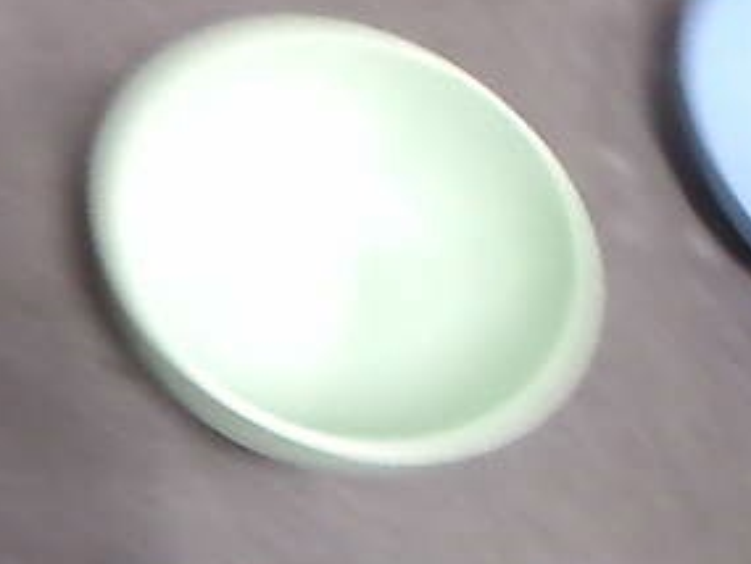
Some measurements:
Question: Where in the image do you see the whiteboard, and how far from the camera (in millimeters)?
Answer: Not in frame.

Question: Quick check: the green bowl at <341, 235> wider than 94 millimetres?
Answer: Yes.

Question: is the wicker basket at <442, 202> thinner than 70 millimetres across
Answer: No wicker basket in this image.

